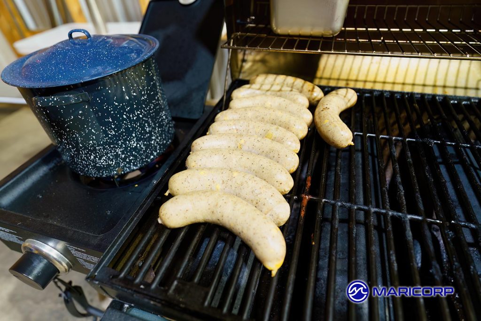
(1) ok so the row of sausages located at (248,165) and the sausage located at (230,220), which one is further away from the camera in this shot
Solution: the row of sausages
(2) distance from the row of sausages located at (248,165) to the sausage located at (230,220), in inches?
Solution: 3.6in
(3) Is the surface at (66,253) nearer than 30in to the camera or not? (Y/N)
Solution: Y
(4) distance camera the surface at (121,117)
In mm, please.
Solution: 435mm
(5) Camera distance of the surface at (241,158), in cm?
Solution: 41.9cm
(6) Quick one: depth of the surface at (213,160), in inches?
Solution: 16.6in
